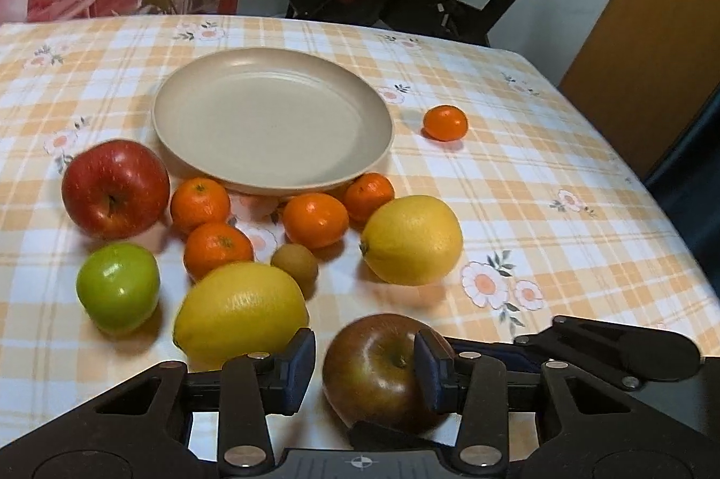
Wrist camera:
- Tell me how wide the lone mandarin seen at column 444, row 123 is. Round it. Reply in plain English.
- That'd be about 4 centimetres.
- What is the depth value of the lone mandarin seen at column 444, row 123? Round it. Reply in plain English.
- I'd say 35 centimetres.
- How far away from the viewer does the plate seen at column 272, row 134 sit? Round it. Reply in plain English.
- Estimated at 31 centimetres.
- Estimate, in the real 3D scene, the distance from the plate seen at column 272, row 134 to the lone mandarin seen at column 444, row 123. Round it. Reply in plain English.
- Approximately 16 centimetres.
